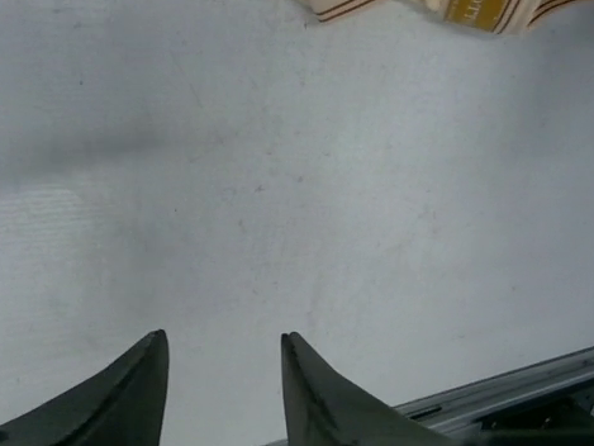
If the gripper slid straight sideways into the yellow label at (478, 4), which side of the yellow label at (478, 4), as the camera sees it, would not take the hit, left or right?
Right

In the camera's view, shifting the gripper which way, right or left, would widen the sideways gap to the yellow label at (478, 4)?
Left

